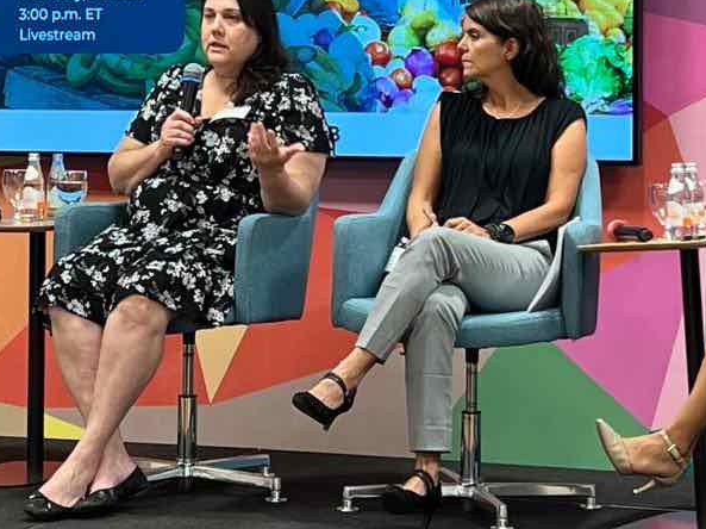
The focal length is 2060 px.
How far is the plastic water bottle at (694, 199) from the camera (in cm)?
465.6
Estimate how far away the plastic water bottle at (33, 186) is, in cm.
550.4
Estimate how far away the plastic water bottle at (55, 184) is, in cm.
556.2
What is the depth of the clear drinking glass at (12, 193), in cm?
546.9
